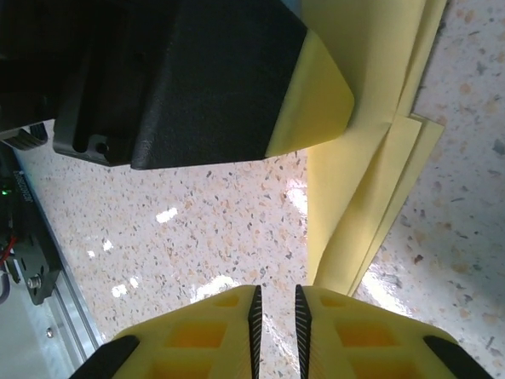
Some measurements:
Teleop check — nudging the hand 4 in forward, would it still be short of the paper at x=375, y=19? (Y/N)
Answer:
N.
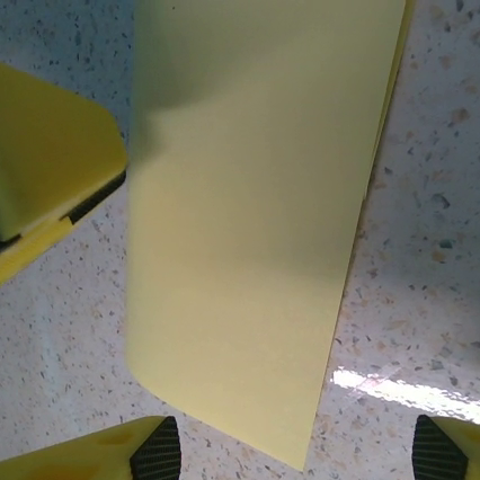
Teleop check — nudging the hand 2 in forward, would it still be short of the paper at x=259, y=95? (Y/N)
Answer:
Y.
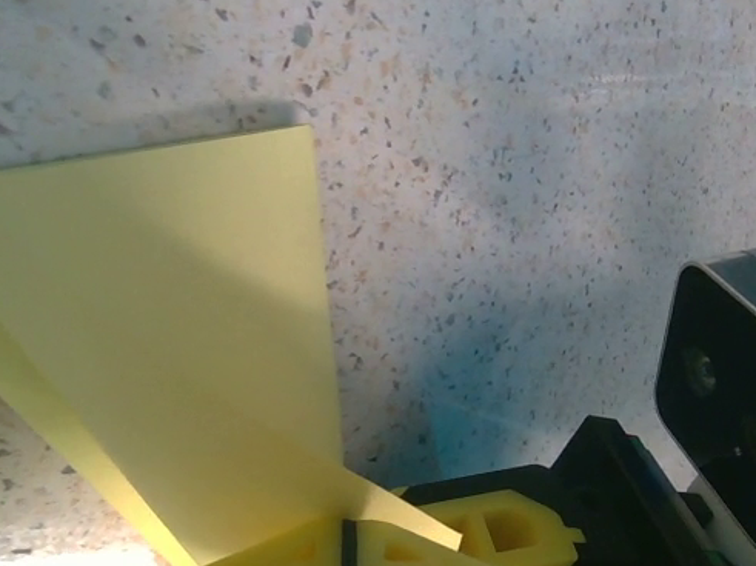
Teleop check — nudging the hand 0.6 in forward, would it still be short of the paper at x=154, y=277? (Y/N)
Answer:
Y.
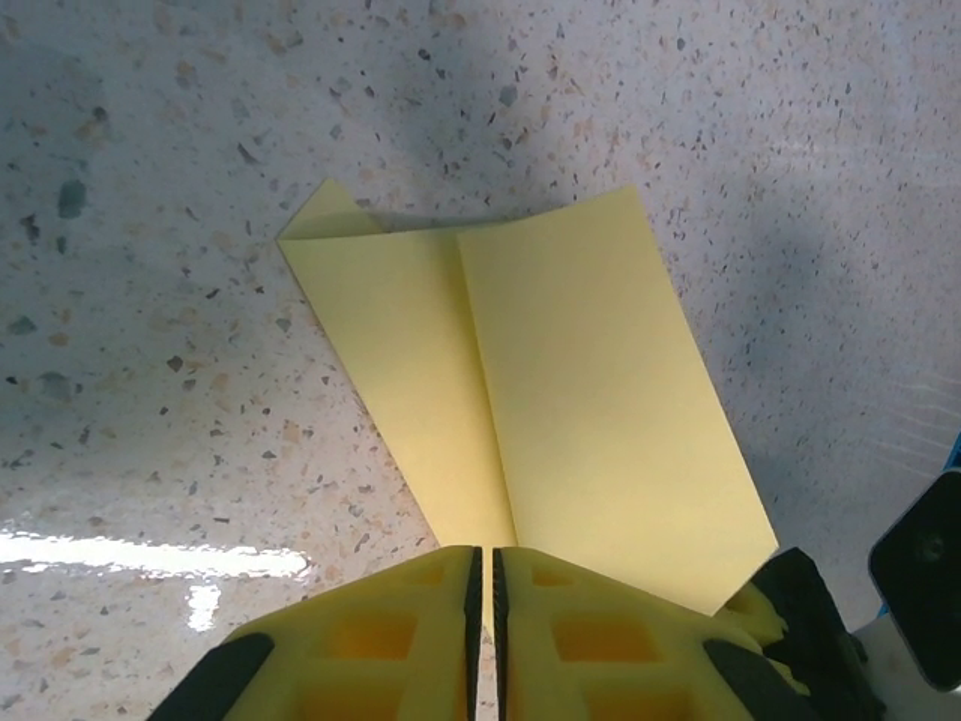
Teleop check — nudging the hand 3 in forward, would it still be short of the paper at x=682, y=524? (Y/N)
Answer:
N.
